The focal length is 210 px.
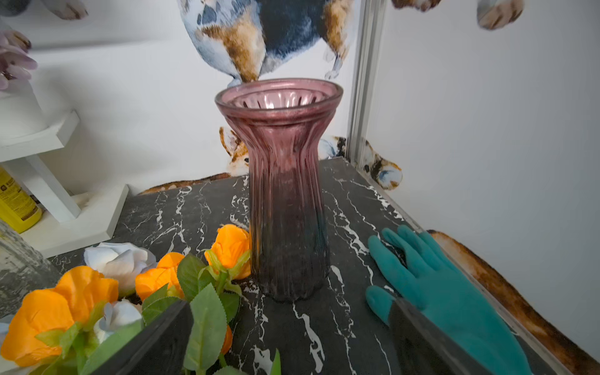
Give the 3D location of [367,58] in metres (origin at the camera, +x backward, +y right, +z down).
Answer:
(-0.427, 0.156, -0.249)

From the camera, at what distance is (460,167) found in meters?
0.306

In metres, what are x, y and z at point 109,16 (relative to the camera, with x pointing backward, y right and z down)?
(-0.327, -0.283, -0.254)

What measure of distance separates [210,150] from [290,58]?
9.87 inches

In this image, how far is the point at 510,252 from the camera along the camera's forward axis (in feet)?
0.865

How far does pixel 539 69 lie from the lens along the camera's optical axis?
21.1cm

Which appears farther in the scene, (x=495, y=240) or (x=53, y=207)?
(x=53, y=207)

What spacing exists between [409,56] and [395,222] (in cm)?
26.2

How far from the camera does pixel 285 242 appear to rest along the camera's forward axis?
0.676 feet

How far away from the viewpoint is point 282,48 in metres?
0.412

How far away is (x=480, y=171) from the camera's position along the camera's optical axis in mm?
281

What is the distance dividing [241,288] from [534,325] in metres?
0.361

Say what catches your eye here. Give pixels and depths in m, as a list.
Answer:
- purple vase (285, 195): 0.183 m

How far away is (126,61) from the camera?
36.1 cm

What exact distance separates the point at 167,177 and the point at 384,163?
0.491 meters

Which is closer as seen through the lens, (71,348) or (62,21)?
(71,348)

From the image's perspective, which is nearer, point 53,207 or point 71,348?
point 71,348

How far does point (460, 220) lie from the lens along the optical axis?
0.320 m
